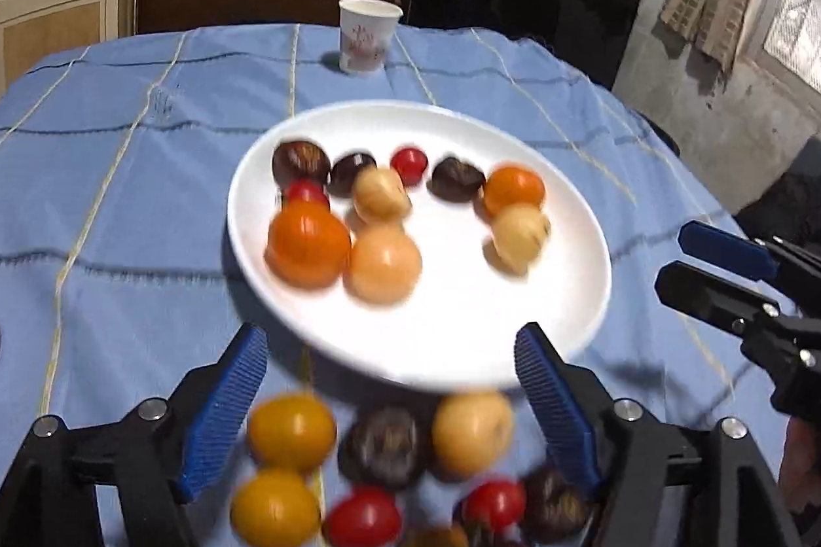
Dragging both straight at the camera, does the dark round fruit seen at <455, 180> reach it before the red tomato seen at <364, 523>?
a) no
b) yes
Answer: a) no
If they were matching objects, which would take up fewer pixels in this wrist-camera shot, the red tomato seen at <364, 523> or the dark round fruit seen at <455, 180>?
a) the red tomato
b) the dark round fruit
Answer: b) the dark round fruit
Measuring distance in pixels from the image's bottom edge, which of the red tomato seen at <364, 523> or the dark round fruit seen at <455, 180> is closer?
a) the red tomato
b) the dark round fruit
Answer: a) the red tomato
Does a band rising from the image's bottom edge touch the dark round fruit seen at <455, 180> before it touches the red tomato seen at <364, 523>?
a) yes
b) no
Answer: b) no
